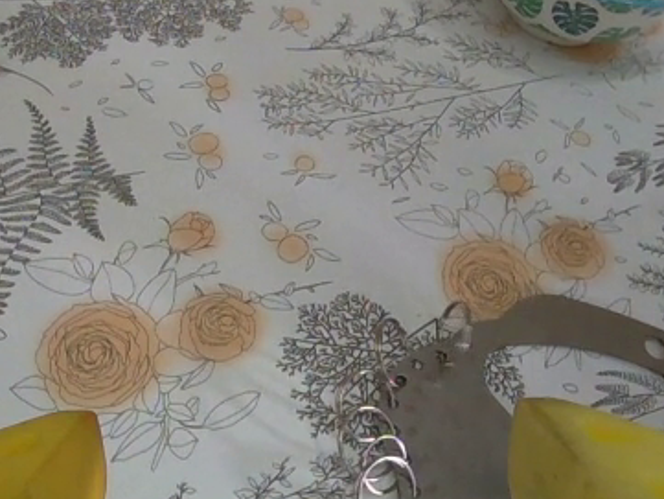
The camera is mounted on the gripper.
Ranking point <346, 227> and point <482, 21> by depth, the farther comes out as point <482, 21>.
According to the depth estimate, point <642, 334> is 0.28 m from the camera.
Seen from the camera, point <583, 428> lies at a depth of 0.08 m.
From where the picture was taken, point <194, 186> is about 0.28 m away.
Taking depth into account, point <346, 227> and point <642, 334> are 0.12 m apart.
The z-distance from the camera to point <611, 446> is 0.08 m.
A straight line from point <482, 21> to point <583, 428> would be 0.32 m long.
